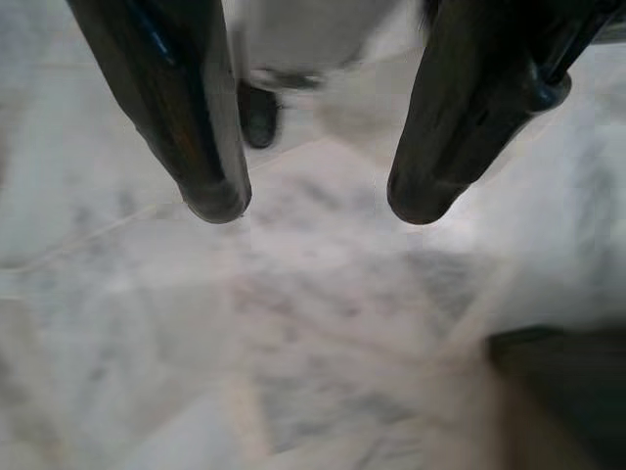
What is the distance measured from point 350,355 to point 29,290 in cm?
55.5

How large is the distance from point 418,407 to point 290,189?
526mm

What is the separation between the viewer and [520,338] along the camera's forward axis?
2.505 ft

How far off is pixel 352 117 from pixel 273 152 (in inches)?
5.54

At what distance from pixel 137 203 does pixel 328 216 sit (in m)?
0.307

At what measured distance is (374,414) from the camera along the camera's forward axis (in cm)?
78.2

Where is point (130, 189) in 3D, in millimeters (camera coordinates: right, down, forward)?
(-294, -71, 607)

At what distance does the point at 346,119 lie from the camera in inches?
24.78

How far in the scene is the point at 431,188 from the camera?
0.081 meters

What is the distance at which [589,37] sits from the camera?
0.172ft

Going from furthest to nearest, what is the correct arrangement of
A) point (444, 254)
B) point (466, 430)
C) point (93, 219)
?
point (466, 430) → point (444, 254) → point (93, 219)

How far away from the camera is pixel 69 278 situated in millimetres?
618

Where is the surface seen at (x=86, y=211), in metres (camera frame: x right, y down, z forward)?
(-0.363, -0.036, 0.604)

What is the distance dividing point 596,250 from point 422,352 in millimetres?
420

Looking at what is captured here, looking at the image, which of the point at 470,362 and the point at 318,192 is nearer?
the point at 318,192

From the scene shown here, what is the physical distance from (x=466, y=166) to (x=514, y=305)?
2.702ft

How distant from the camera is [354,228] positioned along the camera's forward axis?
659mm

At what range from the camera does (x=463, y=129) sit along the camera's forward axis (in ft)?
0.211

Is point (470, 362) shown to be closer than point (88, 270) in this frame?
No

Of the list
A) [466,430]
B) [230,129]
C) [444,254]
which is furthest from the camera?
[466,430]

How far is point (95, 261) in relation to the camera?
617 mm

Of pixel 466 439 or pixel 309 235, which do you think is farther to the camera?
pixel 466 439

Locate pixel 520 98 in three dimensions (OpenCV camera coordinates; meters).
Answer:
(0.030, -0.020, 0.057)
